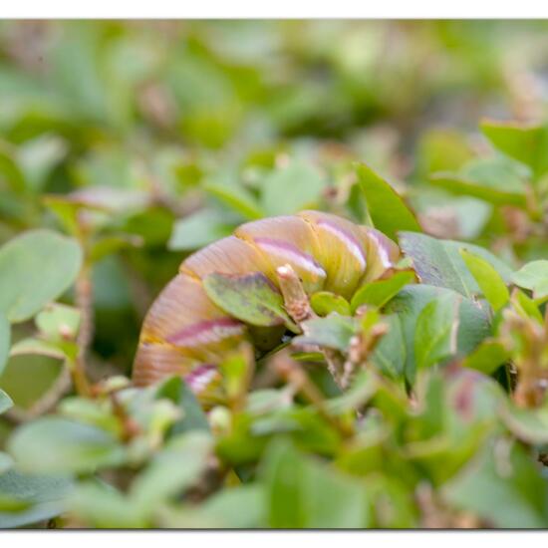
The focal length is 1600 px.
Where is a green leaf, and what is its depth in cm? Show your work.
Location: (63, 446)
Opposite edges: (8, 444), (124, 450)
Apparent size = sqrt((124 - 8)^2 + (450 - 444)^2) = 116 px
Actual size: about 1.7 cm
Distance from the camera = focal length * actual size / apparent size = 1600 * 1.7 / 116 = 23.4 cm
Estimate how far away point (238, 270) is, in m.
0.28
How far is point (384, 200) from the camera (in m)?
0.30
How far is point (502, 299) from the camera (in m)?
0.28
